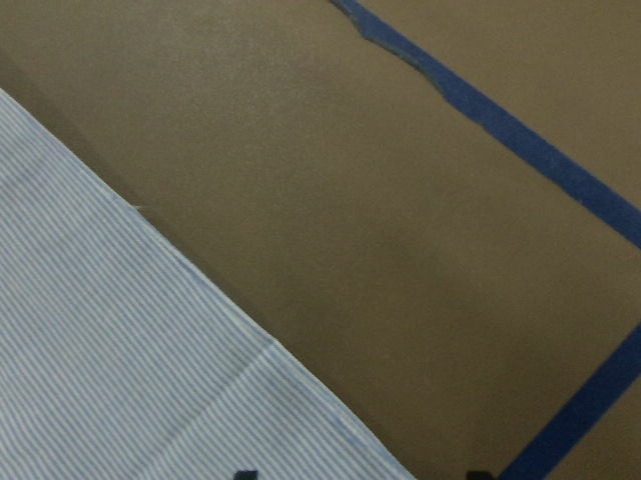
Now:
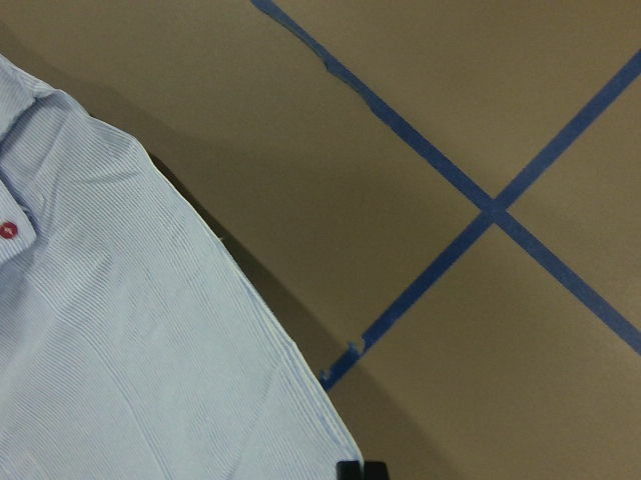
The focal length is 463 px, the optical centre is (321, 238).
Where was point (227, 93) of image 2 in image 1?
[185, 83]
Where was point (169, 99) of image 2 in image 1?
[87, 97]
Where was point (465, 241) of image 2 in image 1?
out of view
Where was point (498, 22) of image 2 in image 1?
out of view
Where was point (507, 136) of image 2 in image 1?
out of view
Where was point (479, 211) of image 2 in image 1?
out of view
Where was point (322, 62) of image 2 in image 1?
[349, 27]
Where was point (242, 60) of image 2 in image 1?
[213, 30]
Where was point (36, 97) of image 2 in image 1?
out of view
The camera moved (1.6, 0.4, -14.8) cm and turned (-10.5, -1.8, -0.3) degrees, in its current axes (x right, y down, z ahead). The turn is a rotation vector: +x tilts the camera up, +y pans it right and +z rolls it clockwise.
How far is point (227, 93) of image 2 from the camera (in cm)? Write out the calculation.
Match in image 1: (185, 83)
Lens distortion: small
With the camera's turn undone = (185, 83) rotated by (10.5, 1.8, 0.3) degrees = (191, -18)
Shift in y = -18 − 93 = -111 px
Pixels from centre = -18 − 238 = -256 px
Depth = (focal length × move down − pixels from centre × move ahead) ÷ shift = (463 × 0.4 − (-256) × (-14.8)) ÷ (-111) = (185.2 − 3788.8) ÷ (-111) = -3603.6 ÷ (-111) = 32.5 cm
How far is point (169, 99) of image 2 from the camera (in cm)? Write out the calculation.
Match in image 1: (87, 97)
Lens distortion: small
With the camera's turn undone = (87, 97) rotated by (10.5, 1.8, 0.3) degrees = (89, 0)
Shift in y = 0 − 99 = -99 px
Pixels from centre = 0 − 238 = -238 px
Depth = (focal length × move down − pixels from centre × move ahead) ÷ shift = (463 × 0.4 − (-238) × (-14.8)) ÷ (-99) = (185.2 − 3522.4) ÷ (-99) = -3337.2 ÷ (-99) = 33.7 cm
